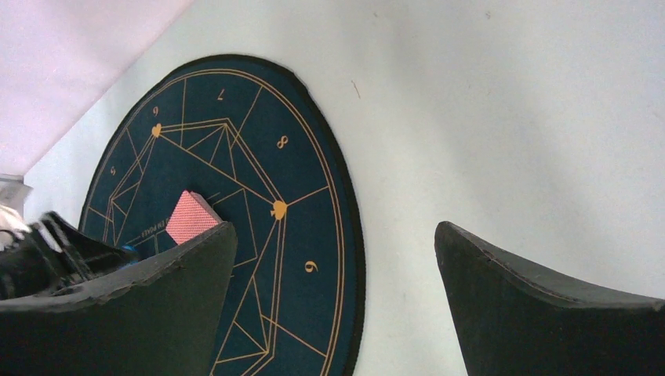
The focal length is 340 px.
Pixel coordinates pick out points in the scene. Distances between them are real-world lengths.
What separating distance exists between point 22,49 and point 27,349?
705 mm

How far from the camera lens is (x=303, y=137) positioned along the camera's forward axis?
1.253 ft

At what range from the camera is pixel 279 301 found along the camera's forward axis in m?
0.367

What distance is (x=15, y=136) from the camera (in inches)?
27.57

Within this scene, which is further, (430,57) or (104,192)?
(104,192)

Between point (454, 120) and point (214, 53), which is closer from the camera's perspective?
point (454, 120)

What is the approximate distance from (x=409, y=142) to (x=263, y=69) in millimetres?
226

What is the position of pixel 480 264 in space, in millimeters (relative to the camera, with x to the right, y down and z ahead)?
(44, 23, 101)

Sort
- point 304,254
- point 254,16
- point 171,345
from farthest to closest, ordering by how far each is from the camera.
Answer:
point 254,16, point 304,254, point 171,345

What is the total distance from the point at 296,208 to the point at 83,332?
0.311 meters

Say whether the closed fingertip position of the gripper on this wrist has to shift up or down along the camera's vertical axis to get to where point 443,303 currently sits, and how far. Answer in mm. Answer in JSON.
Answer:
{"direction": "down", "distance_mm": 80}

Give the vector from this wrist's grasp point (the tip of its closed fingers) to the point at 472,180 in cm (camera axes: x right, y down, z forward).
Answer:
(11.7, -2.5, 13.7)

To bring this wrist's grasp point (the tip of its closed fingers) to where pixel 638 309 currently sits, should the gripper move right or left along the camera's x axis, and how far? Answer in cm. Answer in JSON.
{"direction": "right", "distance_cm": 4.5}

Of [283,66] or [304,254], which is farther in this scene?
[283,66]

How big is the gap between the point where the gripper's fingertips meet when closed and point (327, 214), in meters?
0.201

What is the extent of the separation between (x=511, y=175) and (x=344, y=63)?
8.29 inches

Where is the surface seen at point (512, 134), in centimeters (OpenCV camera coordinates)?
(14.5, -4.4, 27.6)

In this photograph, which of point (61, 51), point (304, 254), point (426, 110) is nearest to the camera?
point (426, 110)

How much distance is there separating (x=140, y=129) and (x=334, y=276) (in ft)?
1.441

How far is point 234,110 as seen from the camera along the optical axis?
0.449 metres

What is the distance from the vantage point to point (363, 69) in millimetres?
359

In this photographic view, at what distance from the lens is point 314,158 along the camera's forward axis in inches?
14.53

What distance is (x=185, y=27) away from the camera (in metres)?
0.547

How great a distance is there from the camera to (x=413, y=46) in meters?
0.334

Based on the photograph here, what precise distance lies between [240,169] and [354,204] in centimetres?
16.9

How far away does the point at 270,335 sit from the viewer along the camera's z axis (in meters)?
0.367

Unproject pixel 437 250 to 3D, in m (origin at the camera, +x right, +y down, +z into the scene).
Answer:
(0.044, 0.027, 0.146)
